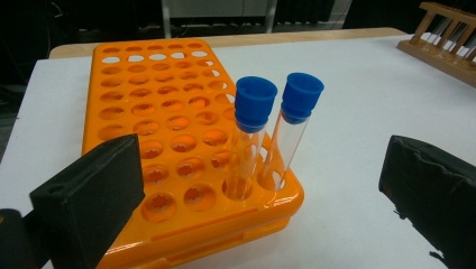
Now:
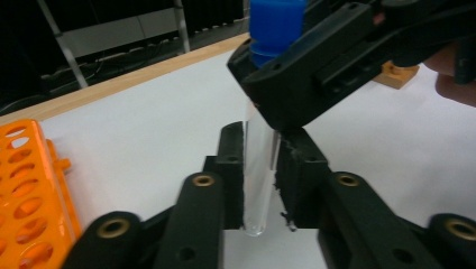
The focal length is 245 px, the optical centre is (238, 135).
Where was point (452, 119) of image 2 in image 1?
out of view
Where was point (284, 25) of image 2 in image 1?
moved
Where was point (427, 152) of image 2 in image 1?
out of view
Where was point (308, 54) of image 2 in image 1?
moved
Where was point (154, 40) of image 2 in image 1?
[237, 21]
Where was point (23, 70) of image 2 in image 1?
[127, 16]
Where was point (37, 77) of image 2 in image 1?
[136, 26]
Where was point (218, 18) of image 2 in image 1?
[303, 16]
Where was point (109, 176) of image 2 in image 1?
hidden
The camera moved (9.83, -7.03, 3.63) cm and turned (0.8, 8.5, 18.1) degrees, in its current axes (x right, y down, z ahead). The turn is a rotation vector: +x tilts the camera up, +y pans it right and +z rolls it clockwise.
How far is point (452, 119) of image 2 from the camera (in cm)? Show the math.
Same point in image 1: out of view, so can't triangulate
Depth ~ 30.7 cm
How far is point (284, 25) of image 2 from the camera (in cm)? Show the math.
Same point in image 1: it moved, so can't triangulate
Depth ~ 6.3 cm
